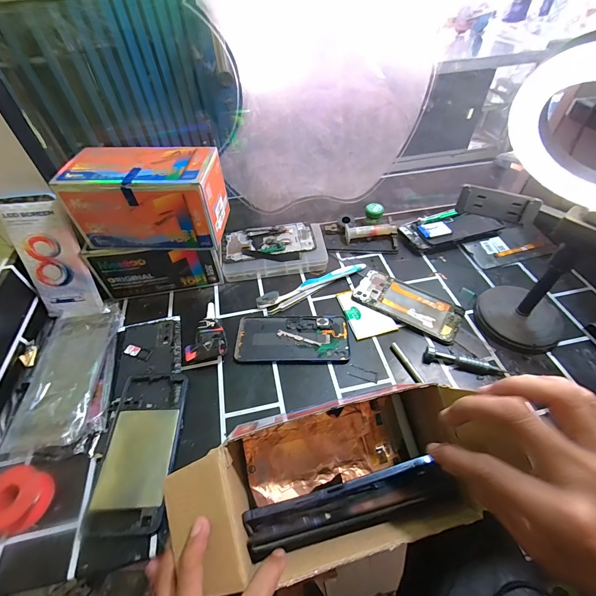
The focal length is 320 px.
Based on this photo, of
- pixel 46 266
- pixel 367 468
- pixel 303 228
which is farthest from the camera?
pixel 303 228

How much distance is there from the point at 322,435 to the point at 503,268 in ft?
1.380

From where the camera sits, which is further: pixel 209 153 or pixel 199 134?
pixel 199 134

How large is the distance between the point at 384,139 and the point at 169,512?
0.530 meters

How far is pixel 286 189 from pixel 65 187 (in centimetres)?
30.3

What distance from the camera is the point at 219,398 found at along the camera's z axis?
1.276 ft

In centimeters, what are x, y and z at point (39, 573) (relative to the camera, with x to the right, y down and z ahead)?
(-23.0, 24.5, 28.2)

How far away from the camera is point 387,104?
45.1 centimetres

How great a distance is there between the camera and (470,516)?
23.2 cm

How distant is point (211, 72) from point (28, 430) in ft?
1.517

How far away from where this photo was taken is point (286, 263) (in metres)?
0.516

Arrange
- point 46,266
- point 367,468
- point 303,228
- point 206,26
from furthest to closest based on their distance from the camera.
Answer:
point 303,228 → point 46,266 → point 206,26 → point 367,468

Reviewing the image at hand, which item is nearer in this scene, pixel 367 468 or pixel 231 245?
pixel 367 468

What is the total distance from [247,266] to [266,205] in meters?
0.112

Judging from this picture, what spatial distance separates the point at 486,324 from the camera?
17.10 inches

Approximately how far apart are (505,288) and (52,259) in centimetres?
63.6

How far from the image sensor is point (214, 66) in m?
0.393

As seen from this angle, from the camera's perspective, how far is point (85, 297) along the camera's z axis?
0.460 m

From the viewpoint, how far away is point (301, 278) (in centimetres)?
52.0

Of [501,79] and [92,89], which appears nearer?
[92,89]

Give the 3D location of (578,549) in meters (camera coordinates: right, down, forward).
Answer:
(0.133, 0.119, 0.151)

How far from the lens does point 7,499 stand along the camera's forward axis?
0.995 ft

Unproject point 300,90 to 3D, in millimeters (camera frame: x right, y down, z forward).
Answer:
(4, -279, 429)
